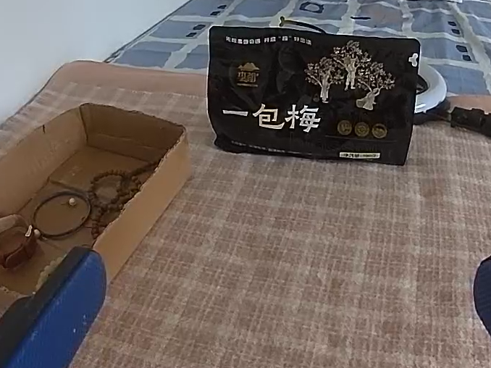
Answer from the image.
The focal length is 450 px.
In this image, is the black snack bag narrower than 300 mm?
Yep

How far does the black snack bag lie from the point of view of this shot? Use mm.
About 502 mm

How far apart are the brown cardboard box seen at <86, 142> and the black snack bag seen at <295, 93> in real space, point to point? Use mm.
About 274 mm

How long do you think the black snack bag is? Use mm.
About 234 mm

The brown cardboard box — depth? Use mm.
About 531 mm

